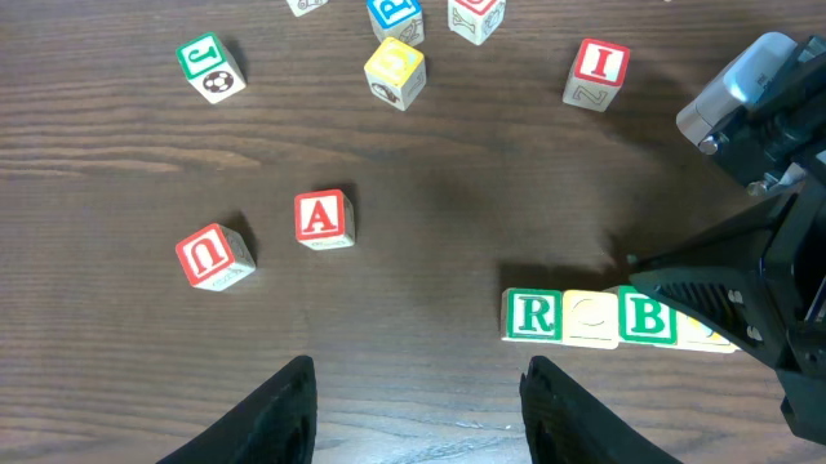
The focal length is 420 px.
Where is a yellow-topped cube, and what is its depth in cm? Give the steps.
Position in the image: (394, 68)
Edges: (372, 56), (422, 89)
Size in the image = √((422 - 372)² + (89 - 56)²) = 60 px
True size ≈ 4.1 cm
Distance = focal length · true size / size in the image = 420 · 4.1 / 60 = 28.7 cm
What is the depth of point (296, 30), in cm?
32.4
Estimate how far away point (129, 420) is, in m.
0.266
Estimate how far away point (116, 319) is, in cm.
28.2
